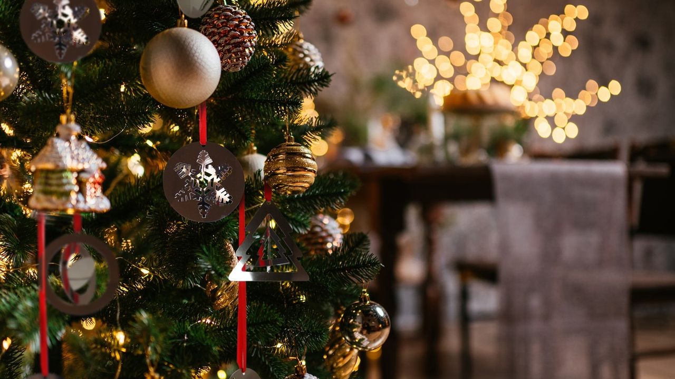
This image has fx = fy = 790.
Need to know if the red ribbon hanger seen at (44, 287) is further from the camera than the surface at (228, 113). -> No
Need to know if the gold house-shaped ornament seen at (68, 174) is further from the camera than the red ribbon seen at (242, 297). -> No
Quick one: depth of the snowflake disc ornament seen at (204, 182)? -> About 820 millimetres
Give me the depth of the surface at (7, 207). -> About 941 millimetres
By what amount is the surface at (254, 320) deeper than the surface at (94, 196)? -> About 145 millimetres
Estimate the camera's range to the laser-cut snowflake seen at (204, 183). -> About 820 millimetres
distance the snowflake disc ornament seen at (204, 182) and the gold house-shaped ornament seen at (68, 174) -> About 151 millimetres
Tell me how far it is between the red ribbon seen at (242, 297) and the laser-cut snowflake seen at (204, 183). -> About 127 millimetres
